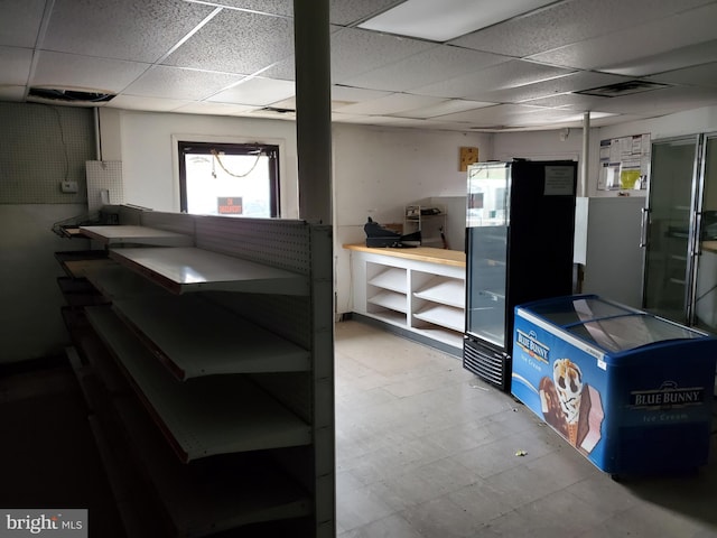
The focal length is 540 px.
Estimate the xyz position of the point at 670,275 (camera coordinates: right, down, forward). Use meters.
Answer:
(3.05, 0.06, 5.32)

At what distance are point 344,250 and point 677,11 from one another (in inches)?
173

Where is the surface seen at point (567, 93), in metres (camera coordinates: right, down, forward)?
(1.72, -1.45, 4.49)

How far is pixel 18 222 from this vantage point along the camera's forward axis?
4684 mm

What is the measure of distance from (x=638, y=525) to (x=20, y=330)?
4.90 meters

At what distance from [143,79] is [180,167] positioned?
1740 mm

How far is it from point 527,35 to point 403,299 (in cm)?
357

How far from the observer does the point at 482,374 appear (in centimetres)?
436

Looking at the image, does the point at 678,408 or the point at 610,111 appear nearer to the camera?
the point at 678,408

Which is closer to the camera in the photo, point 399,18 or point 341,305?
point 399,18

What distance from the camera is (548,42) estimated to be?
2.94 m

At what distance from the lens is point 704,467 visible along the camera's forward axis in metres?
2.95

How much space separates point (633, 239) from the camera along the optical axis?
4980mm

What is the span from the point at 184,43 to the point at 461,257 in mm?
3157

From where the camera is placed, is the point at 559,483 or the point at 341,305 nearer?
the point at 559,483

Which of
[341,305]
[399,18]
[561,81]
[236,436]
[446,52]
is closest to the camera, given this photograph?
[236,436]

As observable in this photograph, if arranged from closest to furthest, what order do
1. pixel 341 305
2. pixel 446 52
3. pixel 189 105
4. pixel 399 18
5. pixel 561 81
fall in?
pixel 399 18
pixel 446 52
pixel 561 81
pixel 189 105
pixel 341 305

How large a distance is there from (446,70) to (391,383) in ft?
7.86

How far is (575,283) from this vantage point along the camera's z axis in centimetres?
455

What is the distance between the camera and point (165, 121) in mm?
5227

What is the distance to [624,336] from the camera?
2.99 m

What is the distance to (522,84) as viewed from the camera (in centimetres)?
411

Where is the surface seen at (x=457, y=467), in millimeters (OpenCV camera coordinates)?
(551, 1105, 3023)
